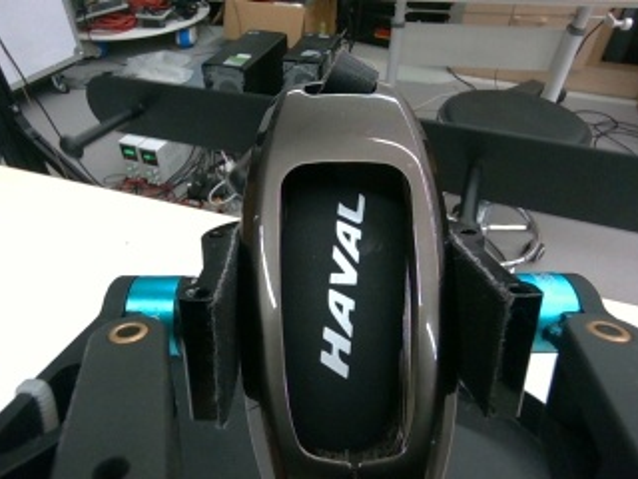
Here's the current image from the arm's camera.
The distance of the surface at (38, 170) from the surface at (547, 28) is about 1.74 meters.
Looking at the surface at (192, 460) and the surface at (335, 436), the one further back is the surface at (192, 460).
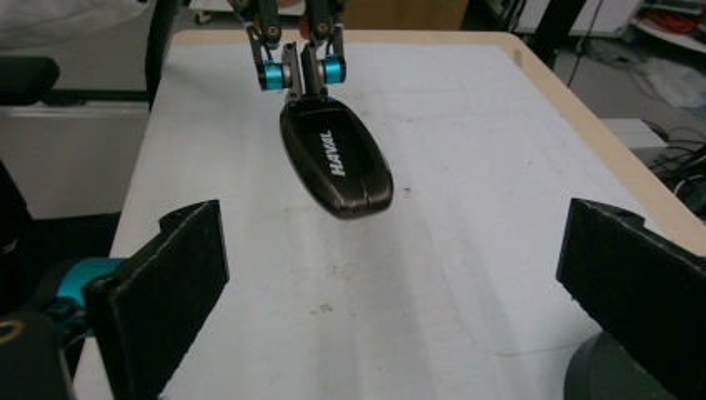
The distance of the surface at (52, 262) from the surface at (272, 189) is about 0.30 meters.
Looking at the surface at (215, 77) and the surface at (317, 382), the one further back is the surface at (215, 77).
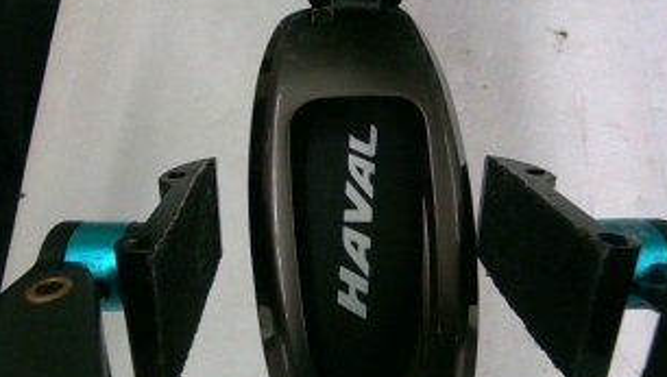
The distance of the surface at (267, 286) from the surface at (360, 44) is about 0.05 meters.
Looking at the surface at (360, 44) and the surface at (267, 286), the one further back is the surface at (360, 44).
